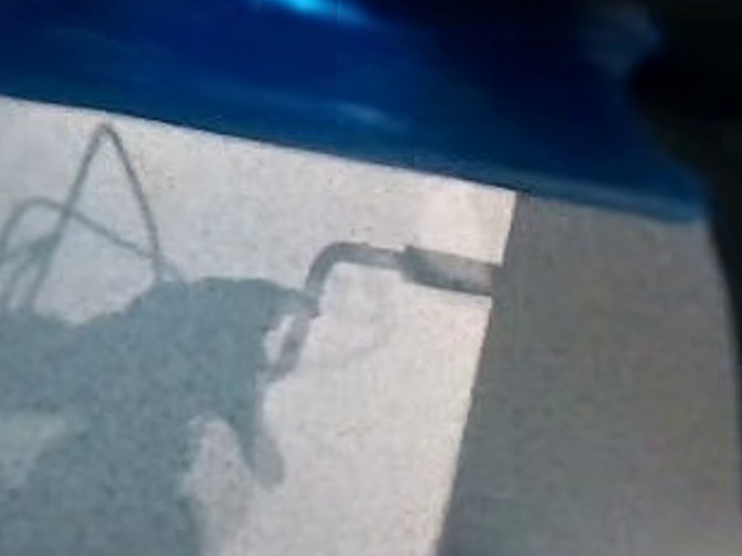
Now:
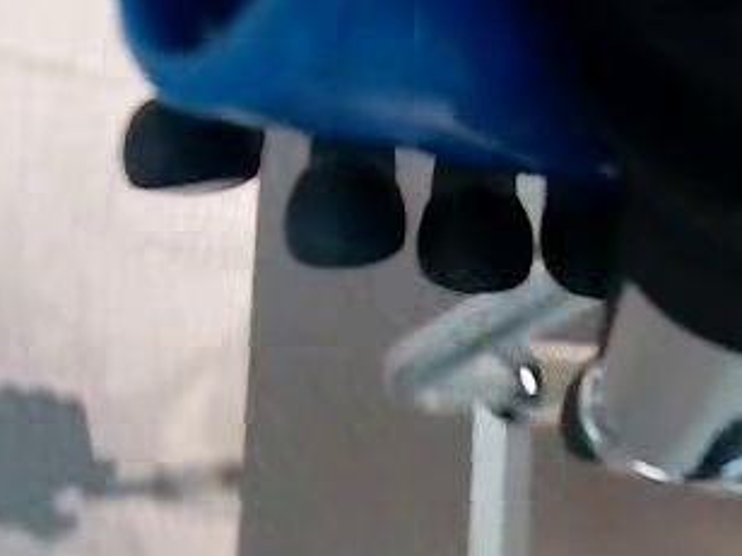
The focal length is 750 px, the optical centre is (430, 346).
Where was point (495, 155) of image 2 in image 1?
on the gripper
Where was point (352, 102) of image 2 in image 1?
on the gripper
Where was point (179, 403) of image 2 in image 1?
hidden
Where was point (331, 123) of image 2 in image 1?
on the gripper
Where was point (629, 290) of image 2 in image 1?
on the gripper
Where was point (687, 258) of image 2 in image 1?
on the gripper
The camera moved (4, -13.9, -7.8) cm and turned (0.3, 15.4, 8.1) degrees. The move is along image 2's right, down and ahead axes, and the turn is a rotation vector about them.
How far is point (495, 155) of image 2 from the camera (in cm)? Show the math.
Same point in image 1: it moves with the camera, so can't triangulate
Depth ~ 7.8 cm
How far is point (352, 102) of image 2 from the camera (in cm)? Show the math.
Same point in image 1: it moves with the camera, so can't triangulate
Depth ~ 6.7 cm
